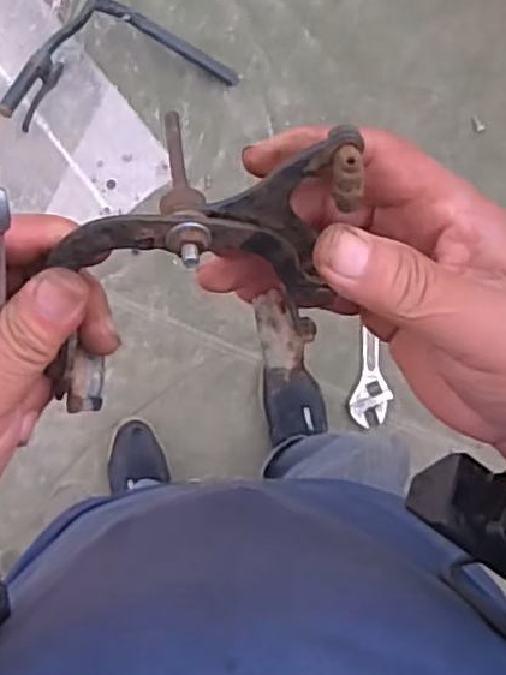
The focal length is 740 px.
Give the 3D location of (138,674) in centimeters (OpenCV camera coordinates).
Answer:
(-3.9, 11.0, 26.1)

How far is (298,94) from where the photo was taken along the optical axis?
1.307 m

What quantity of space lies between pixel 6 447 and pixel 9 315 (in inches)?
1.86

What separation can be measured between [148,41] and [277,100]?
256 millimetres

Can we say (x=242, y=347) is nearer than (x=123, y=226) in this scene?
No

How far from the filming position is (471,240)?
24.9 centimetres

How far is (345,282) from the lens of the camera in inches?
9.02

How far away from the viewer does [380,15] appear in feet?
4.333

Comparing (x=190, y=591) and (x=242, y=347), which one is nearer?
(x=190, y=591)

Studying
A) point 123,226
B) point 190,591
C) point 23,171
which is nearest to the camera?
point 123,226

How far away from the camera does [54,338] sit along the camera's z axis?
0.252 meters

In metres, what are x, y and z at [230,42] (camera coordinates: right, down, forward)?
(-0.041, -0.541, 1.299)

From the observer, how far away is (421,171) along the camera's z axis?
249 mm

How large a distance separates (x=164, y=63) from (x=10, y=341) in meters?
1.138

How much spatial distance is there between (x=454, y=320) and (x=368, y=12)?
4.094 ft

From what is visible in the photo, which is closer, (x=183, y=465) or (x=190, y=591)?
(x=190, y=591)

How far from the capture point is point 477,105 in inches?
52.91

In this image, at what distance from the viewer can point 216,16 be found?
129.1 cm

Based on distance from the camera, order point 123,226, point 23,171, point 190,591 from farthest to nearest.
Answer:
point 23,171 > point 190,591 > point 123,226

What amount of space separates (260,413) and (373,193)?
107.1cm

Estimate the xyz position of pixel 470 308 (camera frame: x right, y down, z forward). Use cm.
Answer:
(6.4, -1.0, 22.7)

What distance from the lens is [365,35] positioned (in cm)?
131.7

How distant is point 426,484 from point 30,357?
0.177 metres
